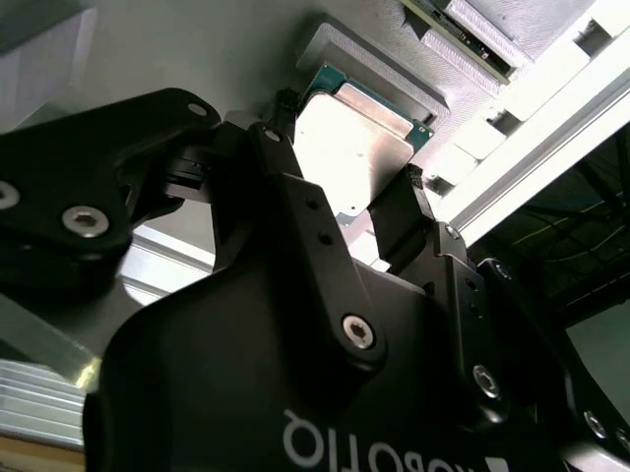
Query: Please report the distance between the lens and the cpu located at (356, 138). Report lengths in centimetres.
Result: 14.6
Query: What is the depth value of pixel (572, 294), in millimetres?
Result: 1456
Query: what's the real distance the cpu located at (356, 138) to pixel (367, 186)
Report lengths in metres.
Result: 0.022
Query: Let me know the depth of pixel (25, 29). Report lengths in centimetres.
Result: 11.6
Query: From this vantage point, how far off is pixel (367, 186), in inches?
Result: 6.3
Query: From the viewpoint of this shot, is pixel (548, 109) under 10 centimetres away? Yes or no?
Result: No.
